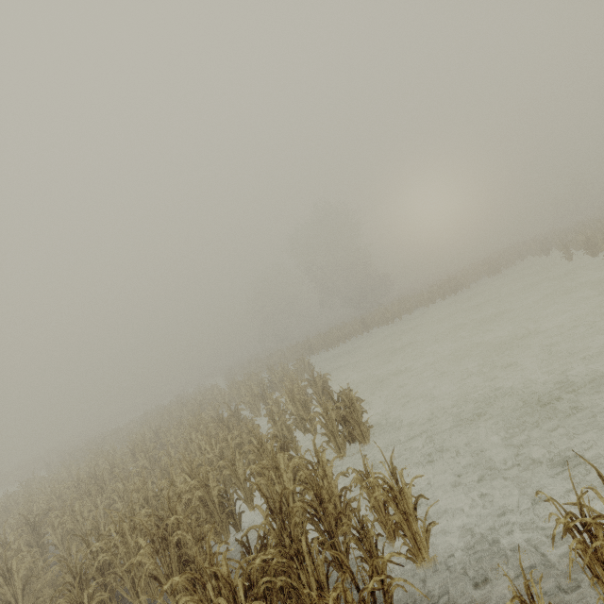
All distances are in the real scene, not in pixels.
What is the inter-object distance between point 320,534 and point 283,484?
1.66 m

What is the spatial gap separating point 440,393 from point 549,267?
2071cm

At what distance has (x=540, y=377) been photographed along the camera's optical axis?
868 centimetres

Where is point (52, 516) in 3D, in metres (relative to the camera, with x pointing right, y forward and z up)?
(-8.23, 9.96, -7.08)

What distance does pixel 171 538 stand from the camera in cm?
538

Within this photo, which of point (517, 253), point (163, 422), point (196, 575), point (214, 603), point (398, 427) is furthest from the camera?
point (517, 253)

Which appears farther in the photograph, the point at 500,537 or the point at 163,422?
the point at 163,422

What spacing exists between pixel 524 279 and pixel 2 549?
31.0 metres

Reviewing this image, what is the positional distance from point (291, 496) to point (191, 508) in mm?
2077

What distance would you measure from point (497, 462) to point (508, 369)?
500 centimetres

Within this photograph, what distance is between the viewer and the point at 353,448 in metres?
9.08

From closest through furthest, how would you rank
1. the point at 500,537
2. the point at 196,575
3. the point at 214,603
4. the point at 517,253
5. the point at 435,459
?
the point at 214,603 < the point at 196,575 < the point at 500,537 < the point at 435,459 < the point at 517,253

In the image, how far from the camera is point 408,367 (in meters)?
14.7

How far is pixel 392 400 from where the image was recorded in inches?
455

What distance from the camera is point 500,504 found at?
16.8 ft

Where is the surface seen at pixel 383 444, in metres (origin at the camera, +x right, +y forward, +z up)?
(2.33, 8.62, -4.08)

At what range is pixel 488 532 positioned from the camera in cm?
470

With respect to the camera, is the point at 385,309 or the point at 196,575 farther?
the point at 385,309

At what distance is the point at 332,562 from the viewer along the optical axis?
4.25m

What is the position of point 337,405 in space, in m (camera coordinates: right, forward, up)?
(1.02, 8.73, -2.99)

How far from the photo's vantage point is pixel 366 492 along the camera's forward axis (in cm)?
495

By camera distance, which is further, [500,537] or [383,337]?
[383,337]
